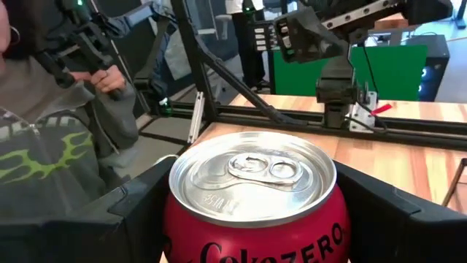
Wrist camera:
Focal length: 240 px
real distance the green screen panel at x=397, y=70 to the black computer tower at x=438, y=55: 447 mm
